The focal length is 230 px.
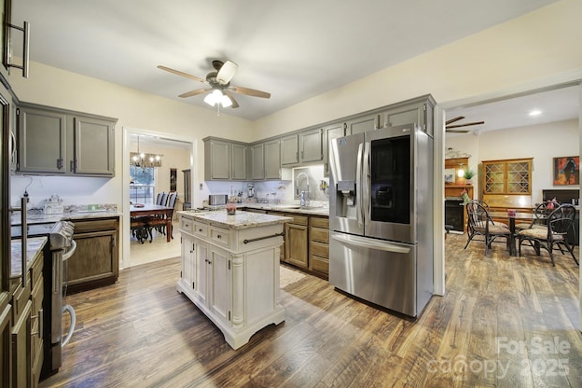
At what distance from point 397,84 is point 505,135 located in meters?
5.27

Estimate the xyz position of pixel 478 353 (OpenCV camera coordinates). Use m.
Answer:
(1.42, 1.21, 1.71)

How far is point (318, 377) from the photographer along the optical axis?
4.95 ft

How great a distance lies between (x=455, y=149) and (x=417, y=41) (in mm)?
5446

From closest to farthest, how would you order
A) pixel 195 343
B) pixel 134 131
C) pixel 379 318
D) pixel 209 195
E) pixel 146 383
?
pixel 146 383, pixel 195 343, pixel 379 318, pixel 134 131, pixel 209 195

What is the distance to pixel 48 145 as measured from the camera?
9.33 feet

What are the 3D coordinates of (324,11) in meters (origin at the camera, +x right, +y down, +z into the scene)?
(0.31, -1.68, 2.06)

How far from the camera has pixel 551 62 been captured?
2.00 m

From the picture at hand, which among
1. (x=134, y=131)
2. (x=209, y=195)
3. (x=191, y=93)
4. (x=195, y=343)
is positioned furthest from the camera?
(x=209, y=195)

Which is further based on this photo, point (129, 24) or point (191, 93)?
point (191, 93)

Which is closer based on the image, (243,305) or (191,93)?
(243,305)

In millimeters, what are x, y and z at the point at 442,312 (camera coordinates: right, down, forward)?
(1532, 1200, 2272)

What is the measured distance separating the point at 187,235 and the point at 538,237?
5.38 meters

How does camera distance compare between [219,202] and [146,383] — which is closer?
[146,383]

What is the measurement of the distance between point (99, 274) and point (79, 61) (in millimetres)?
2716

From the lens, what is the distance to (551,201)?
4.46m

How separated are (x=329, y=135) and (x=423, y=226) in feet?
6.14

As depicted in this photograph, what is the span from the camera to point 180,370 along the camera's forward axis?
1564 mm

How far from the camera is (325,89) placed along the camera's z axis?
3.71 metres

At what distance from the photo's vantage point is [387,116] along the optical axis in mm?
2764

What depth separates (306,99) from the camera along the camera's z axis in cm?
415

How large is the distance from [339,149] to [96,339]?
114 inches

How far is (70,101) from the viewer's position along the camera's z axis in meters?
3.15
